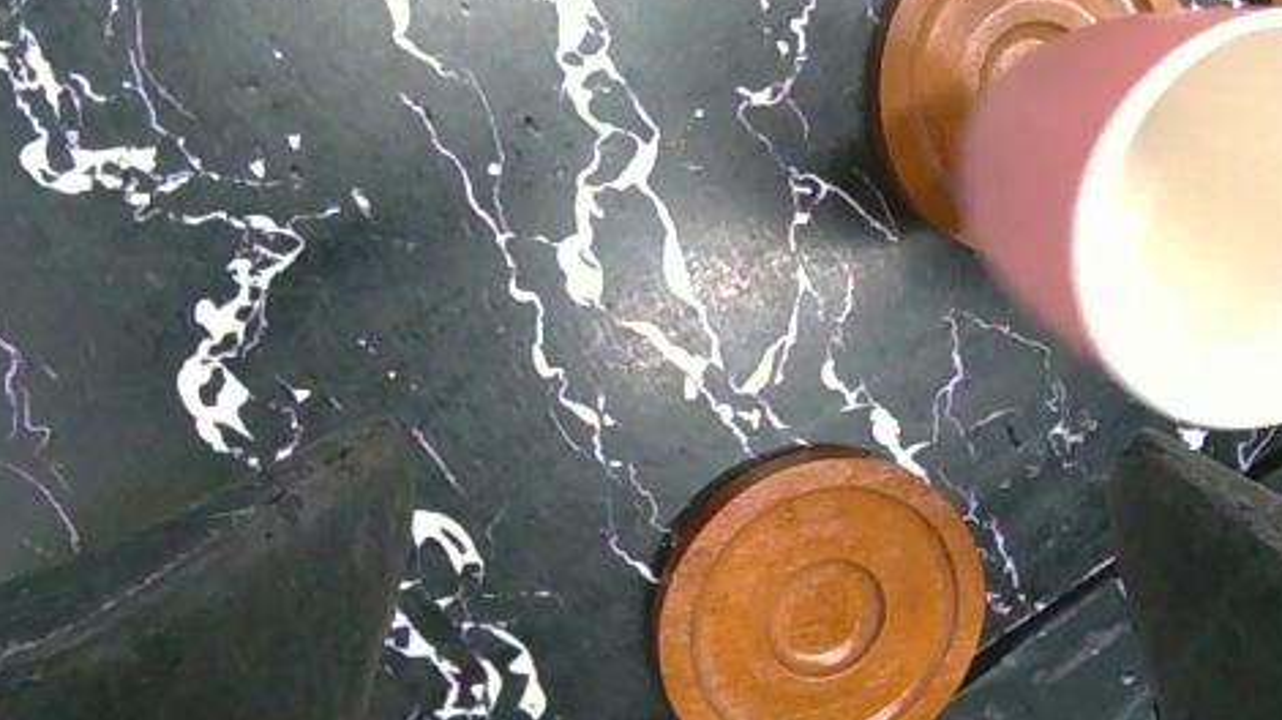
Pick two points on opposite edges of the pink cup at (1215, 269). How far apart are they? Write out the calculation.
True size: about 8.1 cm
Edge pixels: (1215, 9), (1215, 426)
Apparent size = 426 - 9 = 417 px
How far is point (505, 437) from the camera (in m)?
0.348
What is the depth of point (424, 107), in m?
0.326
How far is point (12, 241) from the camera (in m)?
0.302
